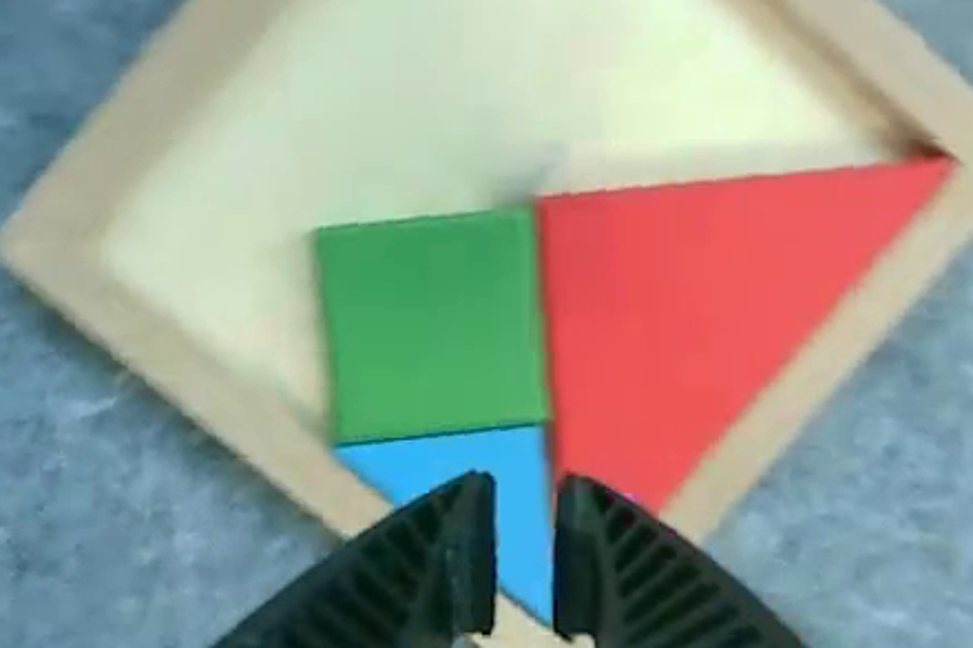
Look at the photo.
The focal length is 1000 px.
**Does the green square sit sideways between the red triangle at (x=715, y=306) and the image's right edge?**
no

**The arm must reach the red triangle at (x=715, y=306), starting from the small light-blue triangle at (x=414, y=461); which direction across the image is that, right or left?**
right

